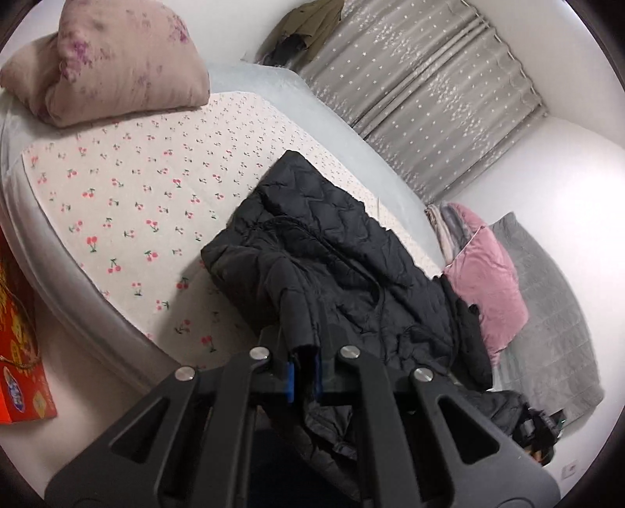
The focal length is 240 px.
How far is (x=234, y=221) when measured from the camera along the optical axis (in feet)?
0.93

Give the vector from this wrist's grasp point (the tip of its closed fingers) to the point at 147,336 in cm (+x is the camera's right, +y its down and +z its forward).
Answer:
(-12.5, 3.6, 2.2)

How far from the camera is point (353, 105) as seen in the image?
6.624 feet

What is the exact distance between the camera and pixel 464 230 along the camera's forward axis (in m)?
1.18

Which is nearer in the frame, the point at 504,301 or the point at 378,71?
the point at 504,301

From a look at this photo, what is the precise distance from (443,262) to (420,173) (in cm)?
161.9

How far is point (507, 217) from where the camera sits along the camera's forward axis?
145.9cm

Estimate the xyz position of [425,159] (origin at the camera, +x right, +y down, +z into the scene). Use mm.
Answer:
(1312, -961, 2211)

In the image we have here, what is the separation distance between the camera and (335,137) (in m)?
0.96

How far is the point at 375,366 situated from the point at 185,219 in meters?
0.25

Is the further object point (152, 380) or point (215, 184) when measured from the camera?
point (215, 184)

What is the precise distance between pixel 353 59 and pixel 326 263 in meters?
2.30

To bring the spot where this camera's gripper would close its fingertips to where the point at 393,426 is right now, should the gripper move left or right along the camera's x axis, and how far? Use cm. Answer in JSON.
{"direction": "right", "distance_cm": 2.2}

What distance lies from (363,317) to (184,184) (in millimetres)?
316

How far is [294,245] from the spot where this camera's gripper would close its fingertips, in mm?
194

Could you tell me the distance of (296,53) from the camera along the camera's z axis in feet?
5.28

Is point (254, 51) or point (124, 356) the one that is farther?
point (254, 51)

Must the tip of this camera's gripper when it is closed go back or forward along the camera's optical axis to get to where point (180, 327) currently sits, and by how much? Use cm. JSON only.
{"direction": "forward", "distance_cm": 4.8}

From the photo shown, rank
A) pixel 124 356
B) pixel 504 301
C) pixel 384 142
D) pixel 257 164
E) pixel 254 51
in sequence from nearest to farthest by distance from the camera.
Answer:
pixel 124 356, pixel 257 164, pixel 504 301, pixel 254 51, pixel 384 142

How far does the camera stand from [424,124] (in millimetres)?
1992

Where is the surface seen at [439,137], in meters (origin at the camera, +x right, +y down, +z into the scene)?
(1.430, -1.168, 2.035)

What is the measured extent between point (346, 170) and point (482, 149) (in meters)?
2.33

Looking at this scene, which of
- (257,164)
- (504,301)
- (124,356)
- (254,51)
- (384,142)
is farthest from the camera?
(384,142)

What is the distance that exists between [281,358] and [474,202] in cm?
275.9

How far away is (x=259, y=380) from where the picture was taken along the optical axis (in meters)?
0.07

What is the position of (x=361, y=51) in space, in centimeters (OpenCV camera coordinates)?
(53.5, -184.4, 163.2)

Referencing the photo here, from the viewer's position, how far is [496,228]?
1507 mm
